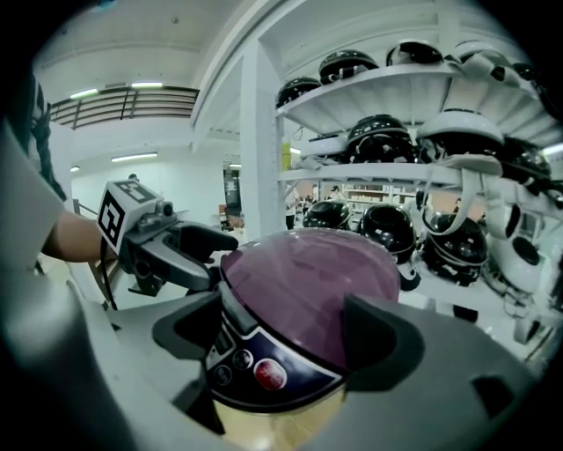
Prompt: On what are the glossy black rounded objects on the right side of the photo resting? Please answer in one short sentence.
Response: The glossy black rounded objects are resting on white shelves.

Prompt: Find the depth of the surface at x=376, y=164.
Response: ~41.2 cm

Prompt: hey which is further back, the surface at x=303, y=153 or the surface at x=181, y=191
Response: the surface at x=181, y=191

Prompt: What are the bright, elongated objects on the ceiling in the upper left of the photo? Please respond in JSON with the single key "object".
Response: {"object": "ceiling lights"}

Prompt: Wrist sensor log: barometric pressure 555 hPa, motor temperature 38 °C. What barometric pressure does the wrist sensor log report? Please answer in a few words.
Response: 555 hPa

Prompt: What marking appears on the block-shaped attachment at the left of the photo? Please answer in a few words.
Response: A black-and-white square marker pattern

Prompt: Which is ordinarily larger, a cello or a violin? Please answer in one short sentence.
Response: A cello is ordinarily larger than a violin.

Prompt: How much distance separates the camera from the white shelf post at pixel x=259, y=149?
Response: ~75.7 cm

